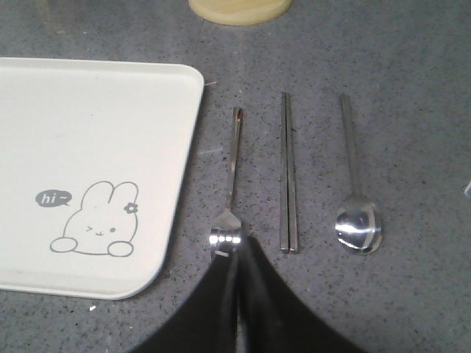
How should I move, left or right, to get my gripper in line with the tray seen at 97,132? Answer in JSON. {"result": "left"}
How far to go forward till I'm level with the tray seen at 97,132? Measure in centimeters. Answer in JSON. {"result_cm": 25.7}
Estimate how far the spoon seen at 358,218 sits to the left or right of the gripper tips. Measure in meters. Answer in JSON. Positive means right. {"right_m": 0.099}
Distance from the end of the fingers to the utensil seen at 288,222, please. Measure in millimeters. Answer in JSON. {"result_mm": 189}
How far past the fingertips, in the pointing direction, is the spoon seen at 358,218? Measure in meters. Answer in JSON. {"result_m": 0.169}
